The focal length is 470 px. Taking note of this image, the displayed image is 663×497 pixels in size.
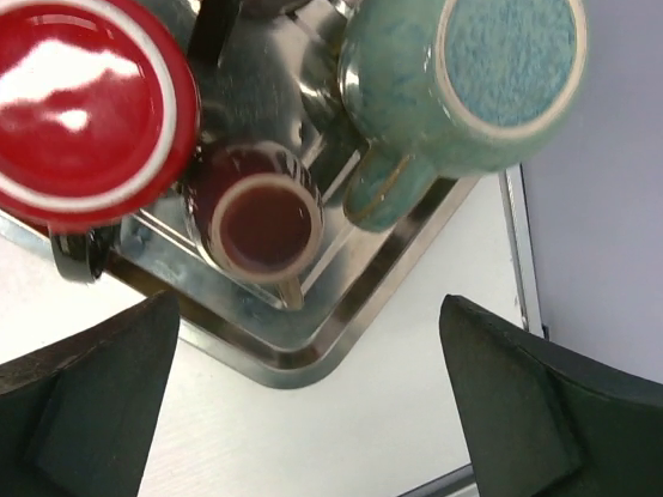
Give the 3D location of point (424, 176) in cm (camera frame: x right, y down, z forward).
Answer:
(4.1, -3.2, 20.8)

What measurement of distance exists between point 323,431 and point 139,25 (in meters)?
0.255

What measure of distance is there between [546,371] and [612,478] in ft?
0.071

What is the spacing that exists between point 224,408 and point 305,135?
0.554ft

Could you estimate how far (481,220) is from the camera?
0.997 feet

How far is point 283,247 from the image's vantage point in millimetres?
178

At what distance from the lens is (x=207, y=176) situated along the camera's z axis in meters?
0.190

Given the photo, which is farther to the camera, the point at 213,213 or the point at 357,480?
the point at 357,480

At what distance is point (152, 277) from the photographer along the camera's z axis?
0.252m

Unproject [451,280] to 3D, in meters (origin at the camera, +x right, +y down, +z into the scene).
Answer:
(0.078, 0.021, 0.308)

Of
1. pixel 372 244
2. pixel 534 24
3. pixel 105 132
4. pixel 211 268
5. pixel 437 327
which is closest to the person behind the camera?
pixel 105 132

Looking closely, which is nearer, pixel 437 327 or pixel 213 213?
pixel 213 213

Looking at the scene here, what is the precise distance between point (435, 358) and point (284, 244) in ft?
0.599

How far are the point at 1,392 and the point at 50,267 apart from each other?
0.194 meters

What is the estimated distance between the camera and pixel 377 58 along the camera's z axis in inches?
7.48

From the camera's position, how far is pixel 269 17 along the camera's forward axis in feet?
0.779

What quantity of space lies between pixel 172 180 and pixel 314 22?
0.437 feet

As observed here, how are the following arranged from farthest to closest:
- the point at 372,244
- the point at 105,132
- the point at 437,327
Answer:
the point at 437,327 → the point at 372,244 → the point at 105,132

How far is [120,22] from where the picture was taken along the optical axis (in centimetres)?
14.6

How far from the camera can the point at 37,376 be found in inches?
3.08

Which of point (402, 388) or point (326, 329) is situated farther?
point (402, 388)

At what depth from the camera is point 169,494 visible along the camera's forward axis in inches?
11.26

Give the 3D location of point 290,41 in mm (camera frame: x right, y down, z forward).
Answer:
(-22, -109, 246)
